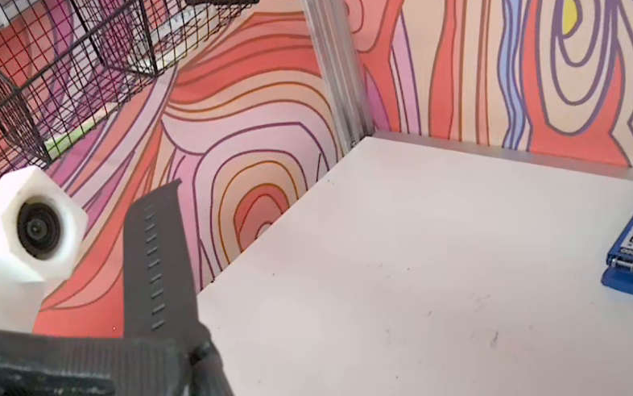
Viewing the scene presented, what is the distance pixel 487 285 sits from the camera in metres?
0.559

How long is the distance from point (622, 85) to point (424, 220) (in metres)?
0.198

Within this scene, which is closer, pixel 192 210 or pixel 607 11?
pixel 607 11

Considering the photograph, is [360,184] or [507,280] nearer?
[507,280]

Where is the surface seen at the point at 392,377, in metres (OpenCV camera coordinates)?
(0.064, 0.151, 0.503)

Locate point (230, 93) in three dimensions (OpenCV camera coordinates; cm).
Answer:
(-11.3, -12.1, 70.6)

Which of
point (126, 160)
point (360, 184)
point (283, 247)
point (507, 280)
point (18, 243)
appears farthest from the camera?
point (360, 184)

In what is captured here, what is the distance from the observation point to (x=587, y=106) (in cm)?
63.9

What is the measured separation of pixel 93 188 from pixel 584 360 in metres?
0.489

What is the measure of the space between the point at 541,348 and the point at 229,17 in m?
0.377

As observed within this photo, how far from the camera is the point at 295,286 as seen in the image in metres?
0.631

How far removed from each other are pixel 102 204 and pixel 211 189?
0.508 ft

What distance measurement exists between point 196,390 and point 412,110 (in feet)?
2.317

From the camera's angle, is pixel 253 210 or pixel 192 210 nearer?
pixel 192 210

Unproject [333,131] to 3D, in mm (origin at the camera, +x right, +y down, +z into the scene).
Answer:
(14, -86, 840)

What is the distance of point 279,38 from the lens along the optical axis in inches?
29.13

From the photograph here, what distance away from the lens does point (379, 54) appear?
2.517 ft

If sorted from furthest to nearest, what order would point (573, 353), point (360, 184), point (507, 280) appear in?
point (360, 184)
point (507, 280)
point (573, 353)

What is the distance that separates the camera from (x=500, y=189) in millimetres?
662

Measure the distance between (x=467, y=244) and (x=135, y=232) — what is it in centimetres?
50.6

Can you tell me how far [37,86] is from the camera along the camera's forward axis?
51.5 centimetres

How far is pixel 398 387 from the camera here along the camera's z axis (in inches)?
19.40

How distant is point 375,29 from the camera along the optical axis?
0.752 m
